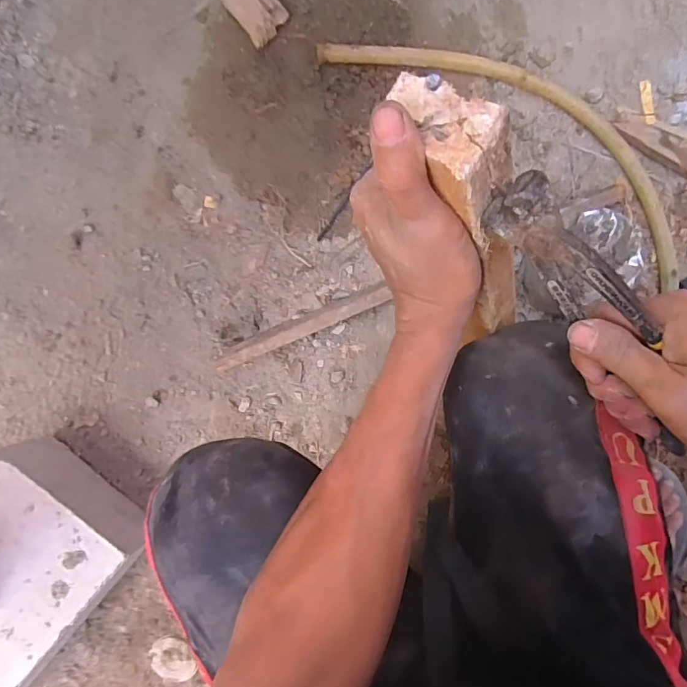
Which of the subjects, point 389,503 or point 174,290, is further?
point 174,290

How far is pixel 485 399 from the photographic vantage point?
1.046ft

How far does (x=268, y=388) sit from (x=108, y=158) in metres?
0.379

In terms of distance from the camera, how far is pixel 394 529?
0.253 metres

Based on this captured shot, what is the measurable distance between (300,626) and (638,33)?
0.790m

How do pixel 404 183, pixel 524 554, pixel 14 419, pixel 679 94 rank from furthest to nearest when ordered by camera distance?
pixel 14 419
pixel 679 94
pixel 524 554
pixel 404 183

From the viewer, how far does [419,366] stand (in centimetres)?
26.5

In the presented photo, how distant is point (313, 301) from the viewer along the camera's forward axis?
64.7 centimetres

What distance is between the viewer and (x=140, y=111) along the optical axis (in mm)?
689

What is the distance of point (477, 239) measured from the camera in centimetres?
25.3

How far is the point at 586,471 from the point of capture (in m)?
0.298

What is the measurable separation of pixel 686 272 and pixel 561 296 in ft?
1.508

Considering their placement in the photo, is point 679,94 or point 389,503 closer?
point 389,503

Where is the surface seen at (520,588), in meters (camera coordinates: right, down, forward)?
(0.127, 0.176, 0.313)

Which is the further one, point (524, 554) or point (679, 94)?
point (679, 94)

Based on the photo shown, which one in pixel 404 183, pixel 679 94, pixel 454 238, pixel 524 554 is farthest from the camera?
pixel 679 94

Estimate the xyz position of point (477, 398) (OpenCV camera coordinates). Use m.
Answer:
(0.096, 0.040, 0.322)

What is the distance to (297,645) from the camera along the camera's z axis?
234 millimetres

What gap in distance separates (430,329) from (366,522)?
11.3 centimetres

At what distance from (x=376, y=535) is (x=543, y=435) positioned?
0.442 feet

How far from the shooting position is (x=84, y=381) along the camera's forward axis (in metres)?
0.677

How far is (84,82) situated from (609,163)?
0.714 m

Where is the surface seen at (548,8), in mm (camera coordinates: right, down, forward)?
(276, -443, 624)
